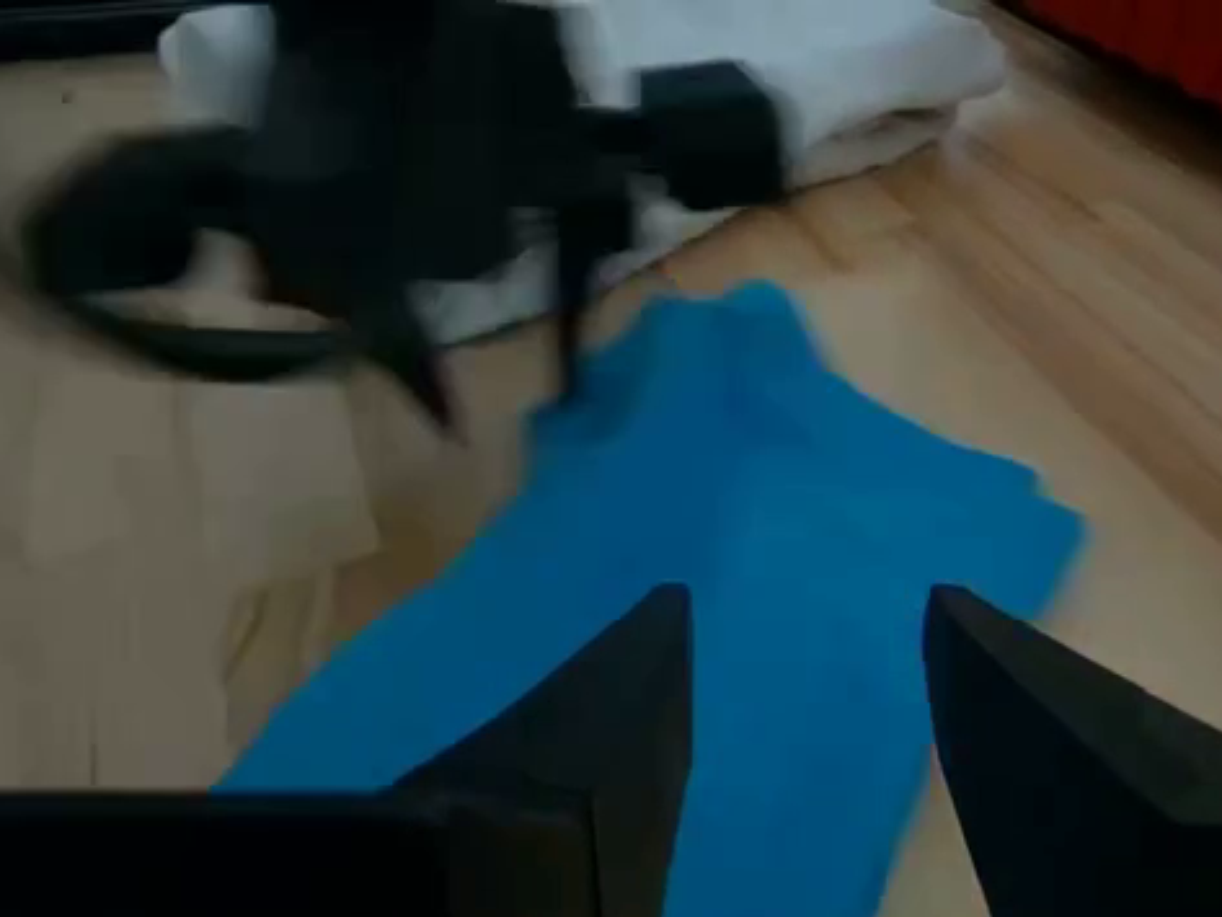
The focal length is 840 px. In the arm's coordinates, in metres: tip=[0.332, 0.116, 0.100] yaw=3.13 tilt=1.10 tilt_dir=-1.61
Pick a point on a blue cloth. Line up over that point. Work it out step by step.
Blue cloth: at (732, 479)
Going straight down, the gripper lands at: (756, 872)
Gap right in the image ≈ -0.005 m
Gap up in the image ≈ 0.122 m
Image right, in the arm's axes = (cos(yaw), sin(yaw)) = (cos(3.13), sin(3.13)) = (-1.000, 0.012)
Image up, in the arm's axes = (-sin(yaw), cos(yaw)) = (-0.012, -1.000)
Move = gap right × image right + gap up × image up = -0.005 × (-1.000, 0.012) + 0.122 × (-0.012, -1.000) = (0.004, -0.122) m
Goal = tip + move = (0.332, 0.116) + (0.004, -0.122) = (0.336, -0.006) m
Length of the move = √(0.004² + (-0.122)²) = 0.122 m
Lined up to begin with (within 0.02 m)? 0.122 ≥ 0.02, so no
